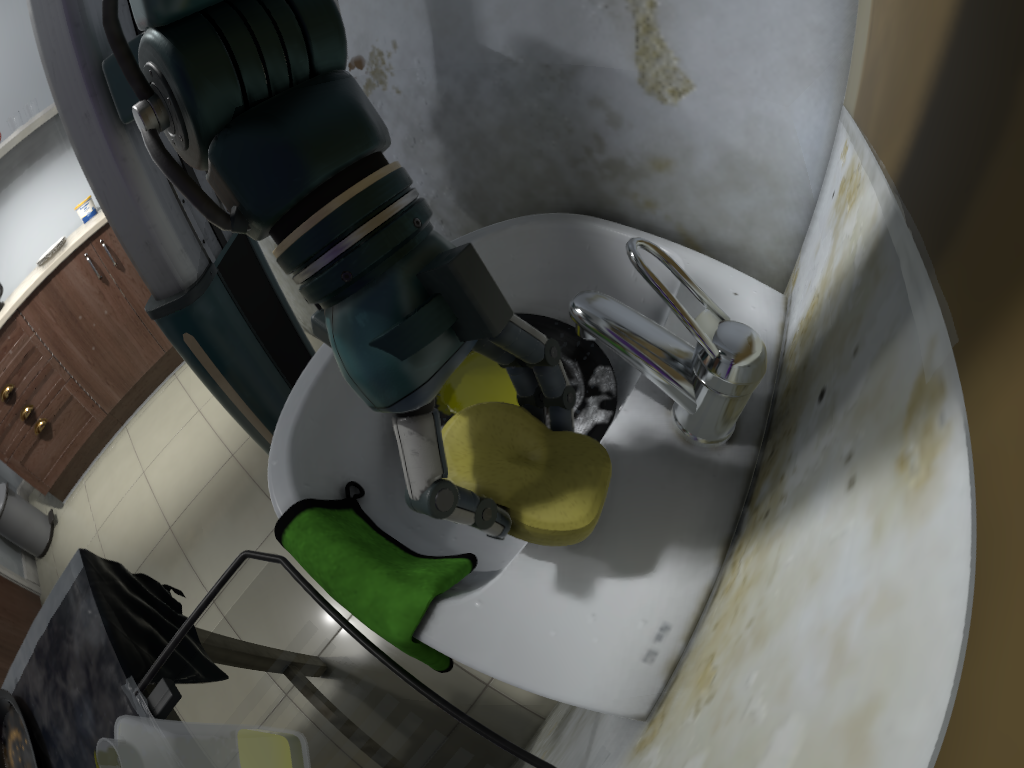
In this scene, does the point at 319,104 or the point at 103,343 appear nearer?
the point at 319,104

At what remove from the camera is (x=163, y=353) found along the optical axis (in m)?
1.505

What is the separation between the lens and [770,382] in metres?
0.315

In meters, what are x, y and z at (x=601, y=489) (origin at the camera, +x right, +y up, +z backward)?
(0.044, -0.052, -0.195)

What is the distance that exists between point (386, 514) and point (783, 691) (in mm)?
352

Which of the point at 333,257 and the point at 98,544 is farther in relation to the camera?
the point at 98,544

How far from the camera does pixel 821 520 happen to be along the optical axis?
0.119m

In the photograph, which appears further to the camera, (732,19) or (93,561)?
(93,561)

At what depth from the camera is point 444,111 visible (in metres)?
0.532

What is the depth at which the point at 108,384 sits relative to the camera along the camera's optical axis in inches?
49.78

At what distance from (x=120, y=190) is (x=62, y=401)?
1.848 meters

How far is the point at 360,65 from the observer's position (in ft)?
1.732

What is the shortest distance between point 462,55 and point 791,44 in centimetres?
42.2

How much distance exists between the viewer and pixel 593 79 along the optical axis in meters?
0.389

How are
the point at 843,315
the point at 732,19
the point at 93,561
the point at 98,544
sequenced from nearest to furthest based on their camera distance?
the point at 843,315 → the point at 732,19 → the point at 93,561 → the point at 98,544

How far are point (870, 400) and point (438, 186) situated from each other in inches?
27.68

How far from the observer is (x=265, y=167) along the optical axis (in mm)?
96

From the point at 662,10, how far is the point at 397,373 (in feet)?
1.509

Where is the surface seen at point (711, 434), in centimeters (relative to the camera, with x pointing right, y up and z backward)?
(14.6, -3.7, -27.4)

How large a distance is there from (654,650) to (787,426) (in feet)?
0.543

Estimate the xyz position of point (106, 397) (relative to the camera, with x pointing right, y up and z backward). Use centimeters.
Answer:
(-193.6, -6.4, -126.8)

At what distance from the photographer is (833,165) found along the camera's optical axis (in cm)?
27.3

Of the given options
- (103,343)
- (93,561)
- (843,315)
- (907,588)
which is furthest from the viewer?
(103,343)
